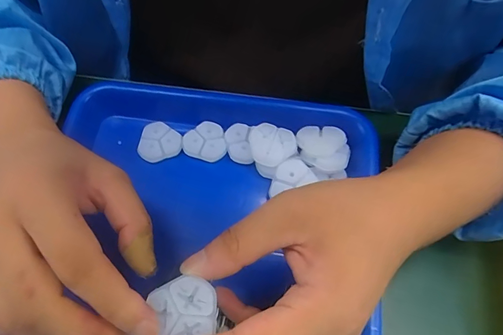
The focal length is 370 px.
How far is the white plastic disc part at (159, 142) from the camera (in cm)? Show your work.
Endpoints: (138, 143), (182, 143)
Actual span ≈ 3.7 cm
Span in the image = 182 - 138 = 44 px
Distance = focal length · actual span / span in the image = 370 · 3.7 / 44 = 31.1 cm
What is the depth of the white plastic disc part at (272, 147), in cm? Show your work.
Endpoints: (249, 144), (296, 144)
Actual span ≈ 3.8 cm
Span in the image = 296 - 249 = 47 px
Distance = focal length · actual span / span in the image = 370 · 3.8 / 47 = 29.9 cm
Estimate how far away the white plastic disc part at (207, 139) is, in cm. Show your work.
Endpoints: (182, 143), (226, 143)
Actual span ≈ 3.7 cm
Span in the image = 226 - 182 = 44 px
Distance = focal length · actual span / span in the image = 370 · 3.7 / 44 = 31.1 cm
